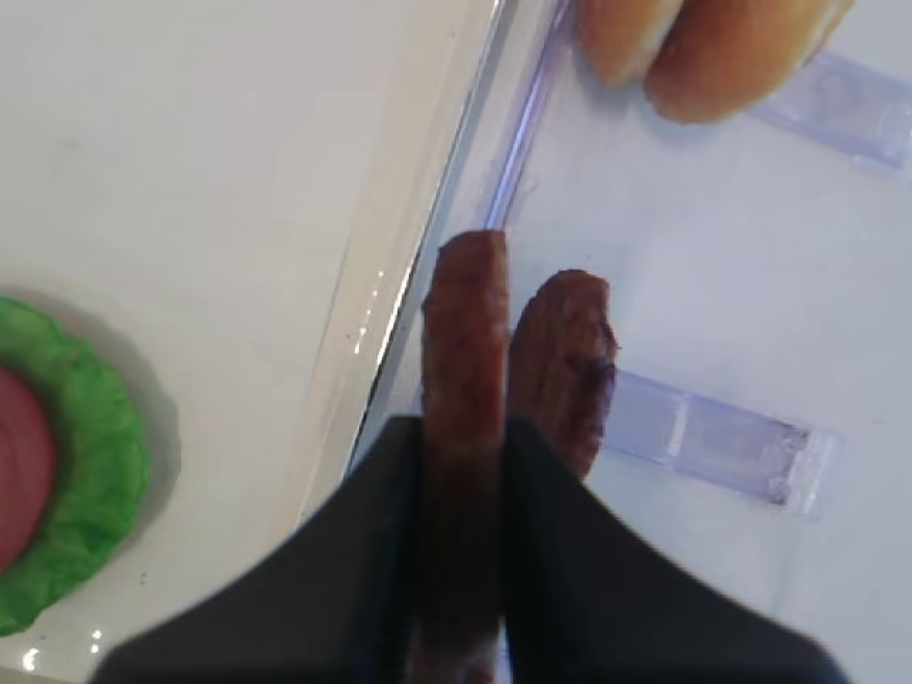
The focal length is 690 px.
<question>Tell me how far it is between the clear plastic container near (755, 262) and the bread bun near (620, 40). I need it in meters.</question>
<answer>0.128 metres</answer>
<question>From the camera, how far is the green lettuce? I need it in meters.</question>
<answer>0.245 metres</answer>
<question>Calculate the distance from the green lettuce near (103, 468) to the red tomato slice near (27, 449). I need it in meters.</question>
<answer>0.024 metres</answer>
